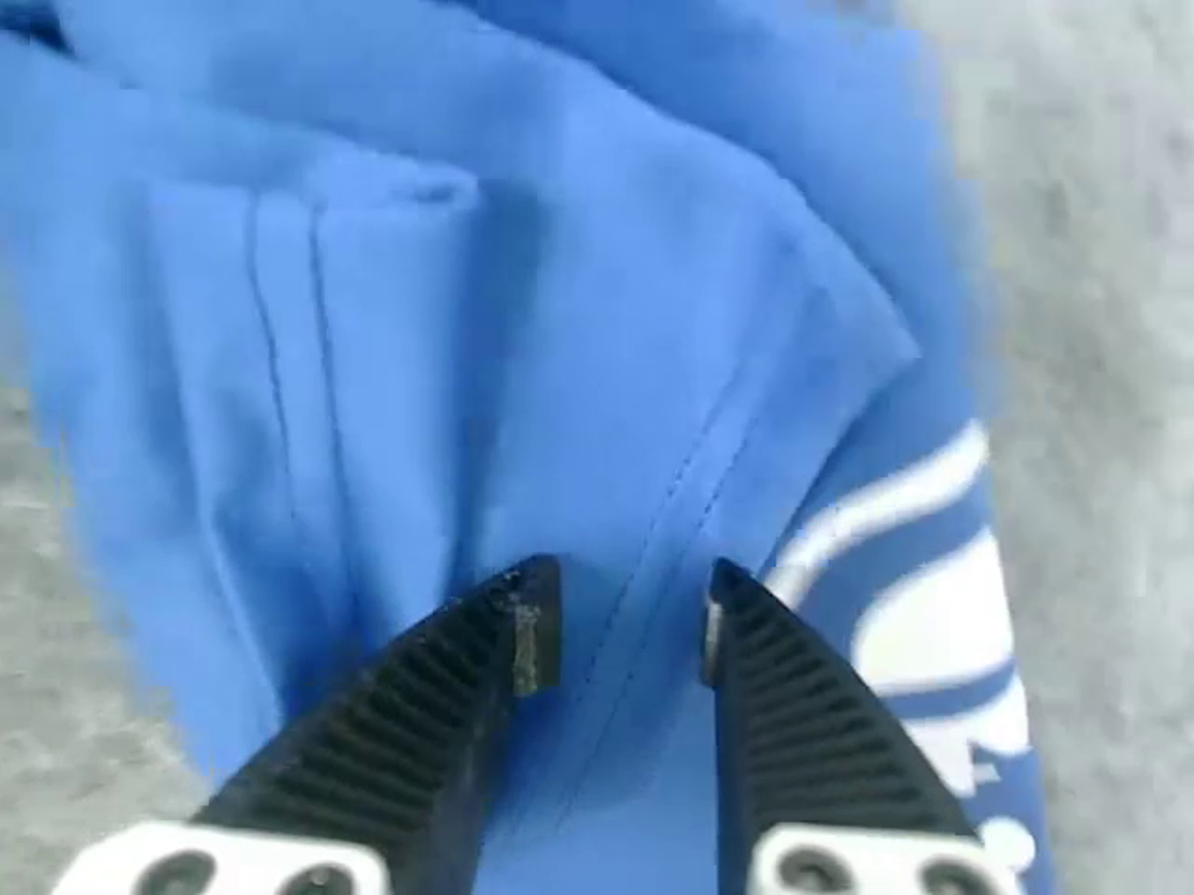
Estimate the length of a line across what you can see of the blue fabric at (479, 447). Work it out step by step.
Real size ≈ 13.3 cm
Edges: (66, 447), (985, 447)
Size in the image = 985 - 66 = 919 px
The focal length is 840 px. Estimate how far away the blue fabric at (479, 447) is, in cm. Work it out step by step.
Distance = focal length * real size / size in the image = 840 * 13.3 / 919 = 12.2 cm
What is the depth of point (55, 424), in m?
0.12
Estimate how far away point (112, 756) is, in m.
0.14
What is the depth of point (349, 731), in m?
0.09
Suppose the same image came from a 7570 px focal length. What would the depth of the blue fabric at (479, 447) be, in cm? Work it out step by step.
Distance = focal length * real size / size in the image = 7570 * 13.3 / 919 = 109.6 cm
